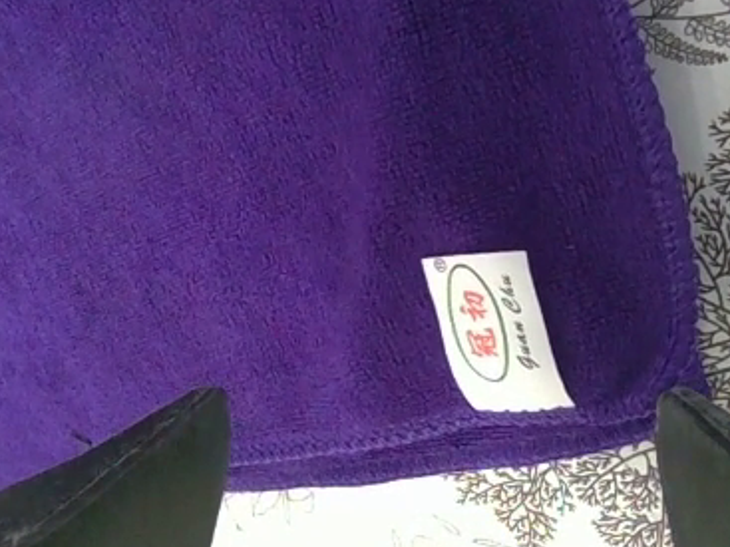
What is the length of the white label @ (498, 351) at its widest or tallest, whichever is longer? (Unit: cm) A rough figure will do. Around 3 cm.
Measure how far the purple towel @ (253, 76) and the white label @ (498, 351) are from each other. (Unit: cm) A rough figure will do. Around 7 cm.
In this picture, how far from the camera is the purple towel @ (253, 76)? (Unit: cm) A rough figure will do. Around 17 cm.
